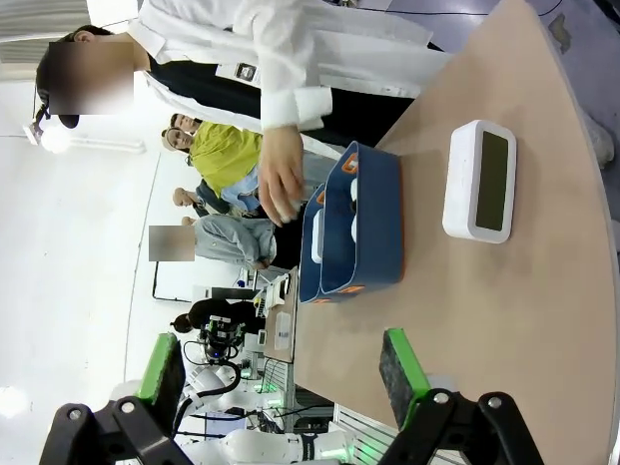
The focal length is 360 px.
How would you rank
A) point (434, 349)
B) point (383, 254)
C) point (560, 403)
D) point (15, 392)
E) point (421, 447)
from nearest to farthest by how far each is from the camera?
point (421, 447), point (560, 403), point (434, 349), point (383, 254), point (15, 392)

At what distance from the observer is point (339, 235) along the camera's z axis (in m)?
0.803

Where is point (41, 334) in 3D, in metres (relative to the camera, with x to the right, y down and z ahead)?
(-3.432, 1.291, 3.580)

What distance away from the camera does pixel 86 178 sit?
169.88 inches

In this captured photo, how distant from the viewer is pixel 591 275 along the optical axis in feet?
0.862

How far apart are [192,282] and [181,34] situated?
4.234 m

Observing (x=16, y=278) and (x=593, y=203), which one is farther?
(x=16, y=278)

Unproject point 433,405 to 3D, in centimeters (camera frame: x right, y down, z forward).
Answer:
(3.5, 4.8, 8.9)

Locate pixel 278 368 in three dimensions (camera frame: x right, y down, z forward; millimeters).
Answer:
(-224, 953, 2403)

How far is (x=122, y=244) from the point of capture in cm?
430.6

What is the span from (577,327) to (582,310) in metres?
0.017

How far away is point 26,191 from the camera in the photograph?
392.5cm

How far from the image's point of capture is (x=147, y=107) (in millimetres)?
4021

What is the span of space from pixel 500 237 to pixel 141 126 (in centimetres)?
489.9

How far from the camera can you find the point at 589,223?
10.69 inches

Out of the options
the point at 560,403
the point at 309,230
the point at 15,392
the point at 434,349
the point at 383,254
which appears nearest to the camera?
the point at 560,403

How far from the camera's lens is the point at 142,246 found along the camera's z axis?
4.391m

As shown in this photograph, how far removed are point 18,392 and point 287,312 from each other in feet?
13.139

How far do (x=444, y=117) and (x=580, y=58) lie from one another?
1056 millimetres

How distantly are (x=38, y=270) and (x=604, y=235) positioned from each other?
17.147 ft

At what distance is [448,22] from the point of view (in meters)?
1.808

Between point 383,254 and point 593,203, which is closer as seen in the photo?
point 593,203

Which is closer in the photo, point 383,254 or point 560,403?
point 560,403
